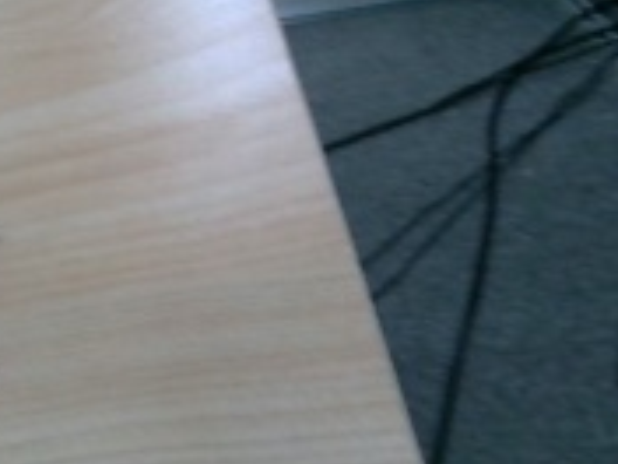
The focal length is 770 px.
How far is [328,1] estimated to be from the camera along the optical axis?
1349 mm

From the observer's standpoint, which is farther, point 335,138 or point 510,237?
point 335,138

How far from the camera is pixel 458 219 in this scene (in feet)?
3.306

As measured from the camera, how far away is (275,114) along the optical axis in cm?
18.4

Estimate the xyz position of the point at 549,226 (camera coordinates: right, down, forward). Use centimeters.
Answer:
(30.1, -0.7, 99.6)

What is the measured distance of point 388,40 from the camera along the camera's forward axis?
1269 mm

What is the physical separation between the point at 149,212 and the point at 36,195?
0.027 meters

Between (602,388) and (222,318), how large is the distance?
78.3cm

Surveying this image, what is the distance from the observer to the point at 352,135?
1.121 meters

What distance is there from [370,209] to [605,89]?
423 millimetres

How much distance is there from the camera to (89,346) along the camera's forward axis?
141 millimetres

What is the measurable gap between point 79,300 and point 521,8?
50.93 inches

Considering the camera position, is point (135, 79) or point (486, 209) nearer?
point (135, 79)

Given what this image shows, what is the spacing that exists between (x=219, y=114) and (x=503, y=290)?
79.4 cm

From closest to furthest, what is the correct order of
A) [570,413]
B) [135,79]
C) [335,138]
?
[135,79], [570,413], [335,138]

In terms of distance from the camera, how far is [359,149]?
1.102 meters

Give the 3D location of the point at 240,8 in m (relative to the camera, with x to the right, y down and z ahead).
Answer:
(-0.020, -0.063, 0.215)

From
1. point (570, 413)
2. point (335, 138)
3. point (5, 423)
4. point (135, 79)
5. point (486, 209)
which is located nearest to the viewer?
point (5, 423)

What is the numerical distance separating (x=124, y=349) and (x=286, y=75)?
86 millimetres

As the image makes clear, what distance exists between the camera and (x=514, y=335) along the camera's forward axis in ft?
2.916

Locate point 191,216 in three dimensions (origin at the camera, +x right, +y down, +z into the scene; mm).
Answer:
(-25, -3, 163)

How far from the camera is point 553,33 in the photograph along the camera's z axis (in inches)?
49.77
